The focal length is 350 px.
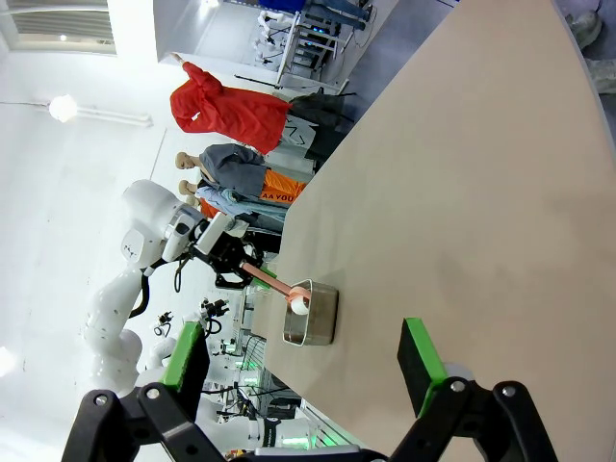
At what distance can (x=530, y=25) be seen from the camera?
25.1 cm

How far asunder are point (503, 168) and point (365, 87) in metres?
3.193

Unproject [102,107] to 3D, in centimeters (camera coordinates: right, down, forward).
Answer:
(-287.5, -180.1, 402.0)

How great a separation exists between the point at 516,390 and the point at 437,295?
10.49 inches

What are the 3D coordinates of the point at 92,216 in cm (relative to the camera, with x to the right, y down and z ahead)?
(-287.5, -27.4, 401.3)

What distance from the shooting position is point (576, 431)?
154 millimetres

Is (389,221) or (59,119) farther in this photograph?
(59,119)

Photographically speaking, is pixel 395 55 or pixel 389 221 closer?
pixel 389 221

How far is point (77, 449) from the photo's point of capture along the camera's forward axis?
7.2 centimetres

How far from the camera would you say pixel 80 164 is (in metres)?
4.016

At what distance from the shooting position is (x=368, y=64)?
318.2 centimetres

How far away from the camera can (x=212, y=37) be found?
379.5 centimetres

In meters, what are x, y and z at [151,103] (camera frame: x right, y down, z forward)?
(-2.100, -1.777, 4.088)

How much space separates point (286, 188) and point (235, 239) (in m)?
3.038

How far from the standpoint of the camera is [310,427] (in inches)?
38.16

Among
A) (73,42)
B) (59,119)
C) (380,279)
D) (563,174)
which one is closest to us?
(563,174)

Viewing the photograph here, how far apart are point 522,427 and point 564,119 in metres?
0.249

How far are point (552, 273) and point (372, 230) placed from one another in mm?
353

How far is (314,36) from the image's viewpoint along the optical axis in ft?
12.962

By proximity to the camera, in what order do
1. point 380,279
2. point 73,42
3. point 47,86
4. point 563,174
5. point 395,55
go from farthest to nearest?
1. point 47,86
2. point 73,42
3. point 395,55
4. point 380,279
5. point 563,174

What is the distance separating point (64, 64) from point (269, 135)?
10.823 feet

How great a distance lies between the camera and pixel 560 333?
0.641 ft
